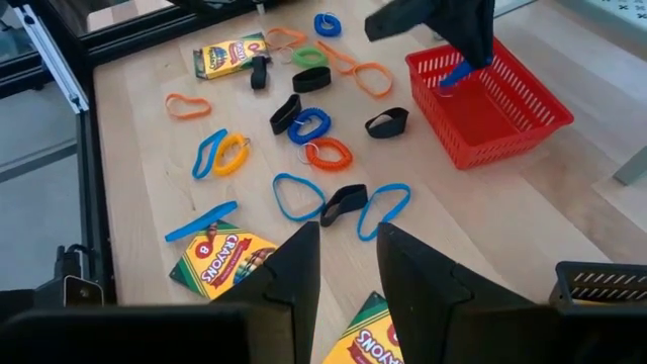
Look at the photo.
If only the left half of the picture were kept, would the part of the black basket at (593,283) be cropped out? Yes.
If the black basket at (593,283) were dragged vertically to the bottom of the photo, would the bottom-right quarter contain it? Yes.
